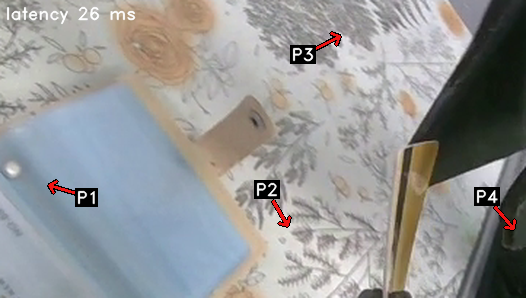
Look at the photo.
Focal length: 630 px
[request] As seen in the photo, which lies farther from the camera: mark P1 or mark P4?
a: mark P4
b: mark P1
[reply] b
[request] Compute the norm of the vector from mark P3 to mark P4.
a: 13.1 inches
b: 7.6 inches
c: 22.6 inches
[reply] a
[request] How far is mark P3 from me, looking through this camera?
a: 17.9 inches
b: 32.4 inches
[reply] a
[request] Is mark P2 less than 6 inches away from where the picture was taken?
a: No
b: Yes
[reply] a
